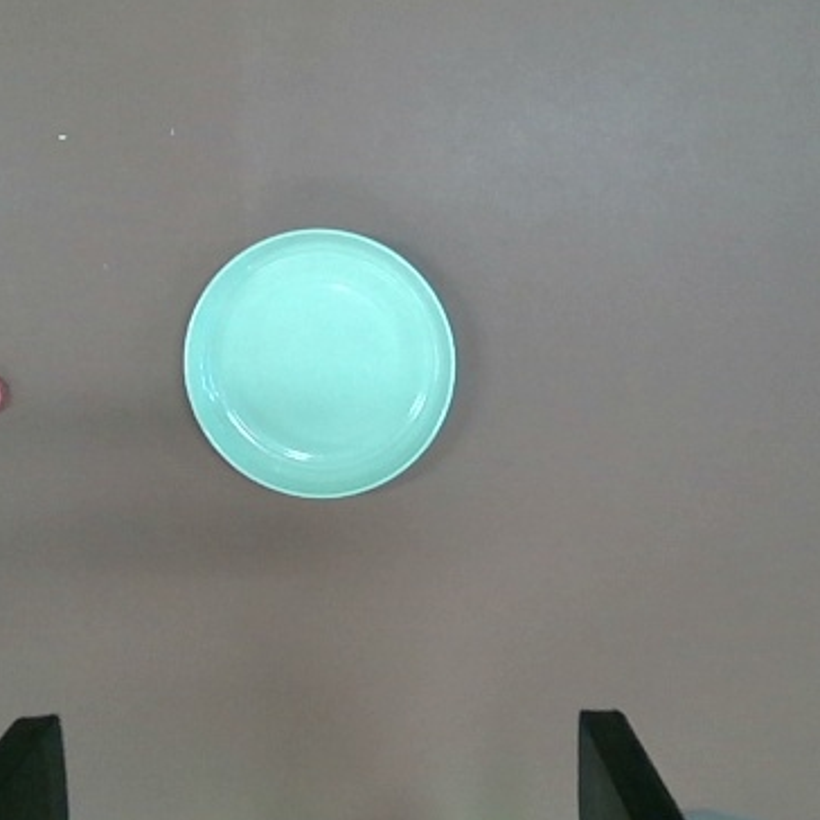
Grasp planning: width of the mint green plate in metres?
0.197
What distance separates the mint green plate from the camera in metres?
0.654
